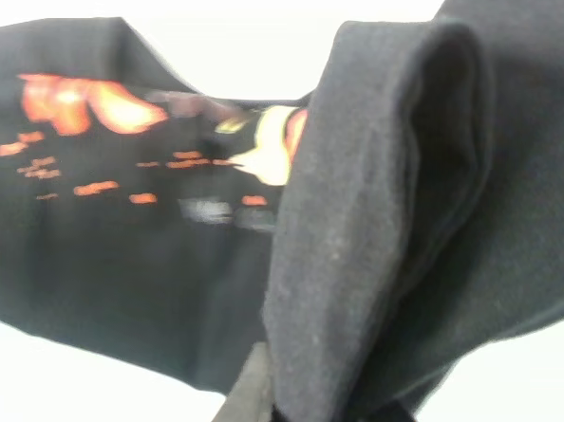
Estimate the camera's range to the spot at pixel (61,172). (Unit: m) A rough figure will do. 0.28 m, roughly.
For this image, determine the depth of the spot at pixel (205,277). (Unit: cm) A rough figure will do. About 26 cm.
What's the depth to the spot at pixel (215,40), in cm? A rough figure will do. Roughly 29 cm.
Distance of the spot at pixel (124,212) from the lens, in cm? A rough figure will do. Looks like 27 cm.
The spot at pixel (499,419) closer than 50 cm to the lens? yes
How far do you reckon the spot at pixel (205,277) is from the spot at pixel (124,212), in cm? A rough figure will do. ~5 cm
